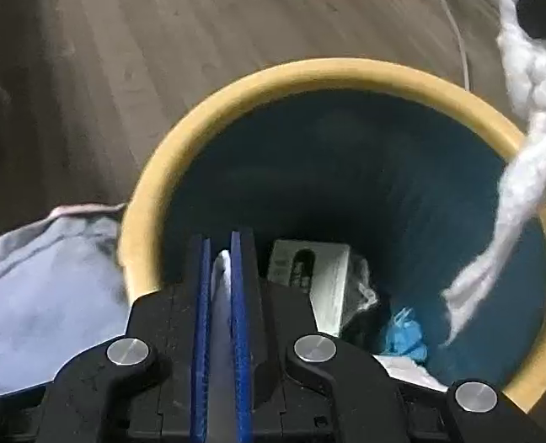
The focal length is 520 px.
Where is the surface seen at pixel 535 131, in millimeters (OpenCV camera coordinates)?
(96, -28, 169)

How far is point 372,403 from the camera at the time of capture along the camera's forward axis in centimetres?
6.8

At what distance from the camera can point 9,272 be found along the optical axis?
275mm

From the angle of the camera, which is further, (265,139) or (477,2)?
(477,2)

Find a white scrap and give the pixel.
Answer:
(221, 282)

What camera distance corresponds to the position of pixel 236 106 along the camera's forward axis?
31.6 cm

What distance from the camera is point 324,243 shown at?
46.8 centimetres

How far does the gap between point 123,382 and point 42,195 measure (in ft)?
1.865

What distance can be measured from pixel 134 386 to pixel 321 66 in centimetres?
29.1

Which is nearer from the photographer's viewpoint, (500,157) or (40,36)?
(500,157)

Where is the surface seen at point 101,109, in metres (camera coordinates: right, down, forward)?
(-0.227, -0.145, 0.649)

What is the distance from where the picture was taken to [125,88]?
67.0cm

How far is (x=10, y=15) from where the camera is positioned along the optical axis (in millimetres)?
748

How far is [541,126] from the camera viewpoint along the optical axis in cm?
16.7

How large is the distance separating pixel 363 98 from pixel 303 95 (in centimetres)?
4.3

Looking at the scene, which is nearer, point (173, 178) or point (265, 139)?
point (173, 178)

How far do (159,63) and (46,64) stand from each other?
0.574ft

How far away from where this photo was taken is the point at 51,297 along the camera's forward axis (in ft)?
0.886

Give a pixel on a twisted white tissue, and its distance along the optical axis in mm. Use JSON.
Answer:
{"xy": [538, 147], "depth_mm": 165}
